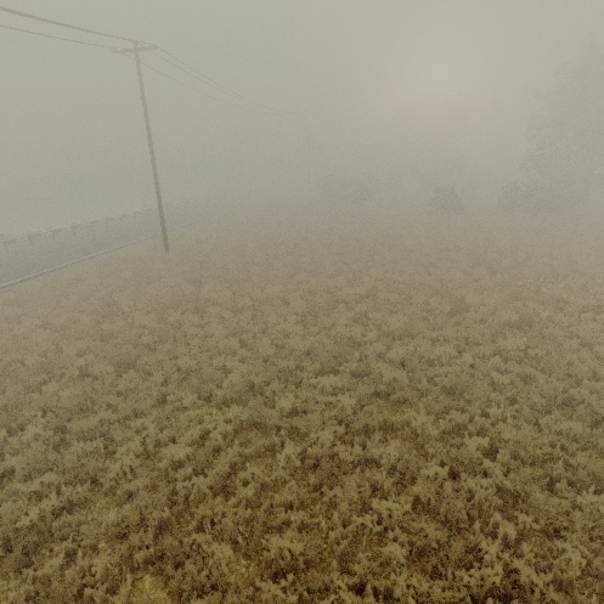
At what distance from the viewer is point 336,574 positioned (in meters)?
5.72

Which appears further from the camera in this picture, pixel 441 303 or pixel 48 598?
pixel 441 303

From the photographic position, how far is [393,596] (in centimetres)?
566

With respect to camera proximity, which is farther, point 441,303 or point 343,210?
point 343,210

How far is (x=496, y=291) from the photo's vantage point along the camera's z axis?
16396 mm

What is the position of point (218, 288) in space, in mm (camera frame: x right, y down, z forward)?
(-3864, -673, 18590)

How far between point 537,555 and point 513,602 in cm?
103

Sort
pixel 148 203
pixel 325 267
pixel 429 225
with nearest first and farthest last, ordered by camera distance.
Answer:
pixel 325 267, pixel 429 225, pixel 148 203

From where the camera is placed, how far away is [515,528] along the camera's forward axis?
6.21 m

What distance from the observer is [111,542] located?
701cm

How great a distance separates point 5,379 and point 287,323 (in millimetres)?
8285

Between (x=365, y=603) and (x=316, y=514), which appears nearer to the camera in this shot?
(x=365, y=603)

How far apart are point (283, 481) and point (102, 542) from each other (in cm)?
315

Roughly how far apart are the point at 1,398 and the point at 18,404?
3.08ft

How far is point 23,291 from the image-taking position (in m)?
19.3

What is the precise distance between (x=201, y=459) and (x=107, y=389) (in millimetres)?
4182

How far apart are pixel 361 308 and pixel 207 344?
5.84 meters

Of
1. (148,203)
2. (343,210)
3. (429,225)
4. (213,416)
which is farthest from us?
(148,203)

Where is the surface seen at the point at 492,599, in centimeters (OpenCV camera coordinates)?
(272, 421, 553)

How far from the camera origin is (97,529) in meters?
7.04

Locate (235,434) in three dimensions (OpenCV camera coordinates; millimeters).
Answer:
(-1513, 3056, 9339)
